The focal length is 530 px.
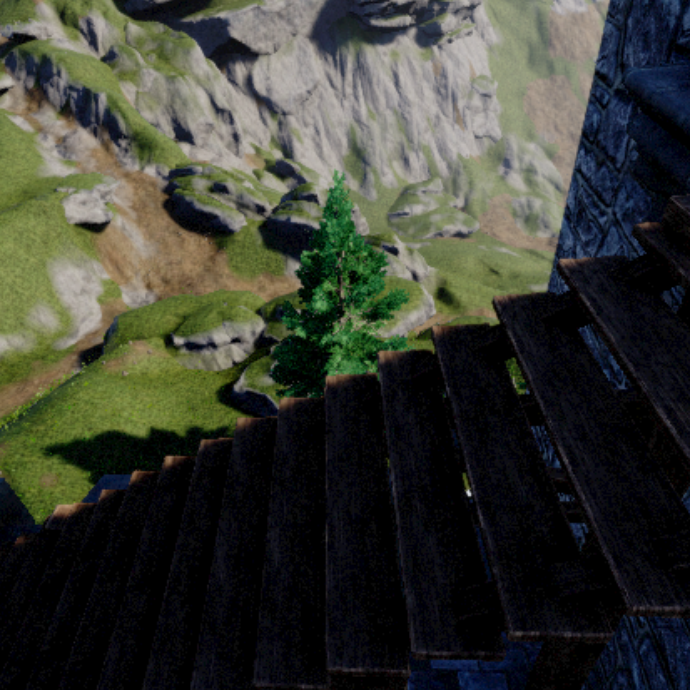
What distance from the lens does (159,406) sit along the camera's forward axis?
25.2 meters

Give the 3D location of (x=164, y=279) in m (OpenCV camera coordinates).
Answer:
(-14.08, -5.06, 40.05)

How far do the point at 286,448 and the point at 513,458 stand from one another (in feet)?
4.57

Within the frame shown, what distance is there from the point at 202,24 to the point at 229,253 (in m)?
38.9

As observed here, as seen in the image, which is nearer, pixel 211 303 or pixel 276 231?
pixel 211 303

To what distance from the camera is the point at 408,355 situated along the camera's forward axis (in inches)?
135

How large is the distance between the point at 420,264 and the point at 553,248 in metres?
36.7

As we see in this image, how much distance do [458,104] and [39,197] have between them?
63.3 metres

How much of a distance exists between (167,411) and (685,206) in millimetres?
24965

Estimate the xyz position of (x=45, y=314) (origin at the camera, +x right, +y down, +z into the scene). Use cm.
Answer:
(-1984, -200, 3312)

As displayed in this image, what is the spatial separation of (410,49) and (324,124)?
17.5m

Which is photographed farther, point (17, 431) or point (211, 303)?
point (211, 303)

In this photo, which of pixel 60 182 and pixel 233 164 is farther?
pixel 233 164

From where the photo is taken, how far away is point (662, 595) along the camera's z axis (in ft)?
6.14

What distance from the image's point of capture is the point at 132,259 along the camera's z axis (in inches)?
1548

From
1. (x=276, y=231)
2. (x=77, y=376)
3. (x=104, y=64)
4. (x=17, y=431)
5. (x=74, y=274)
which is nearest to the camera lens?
(x=17, y=431)

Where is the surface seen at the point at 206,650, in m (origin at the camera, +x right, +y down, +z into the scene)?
(-0.70, 1.53, 2.58)

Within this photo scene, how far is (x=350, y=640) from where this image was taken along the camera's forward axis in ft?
7.46

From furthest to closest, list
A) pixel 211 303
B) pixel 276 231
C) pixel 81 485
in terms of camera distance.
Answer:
pixel 276 231 > pixel 211 303 > pixel 81 485

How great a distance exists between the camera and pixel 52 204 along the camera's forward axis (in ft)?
114

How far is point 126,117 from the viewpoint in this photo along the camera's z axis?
46.1 meters

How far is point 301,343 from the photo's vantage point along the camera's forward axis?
2055cm

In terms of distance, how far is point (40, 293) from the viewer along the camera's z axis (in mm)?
33176
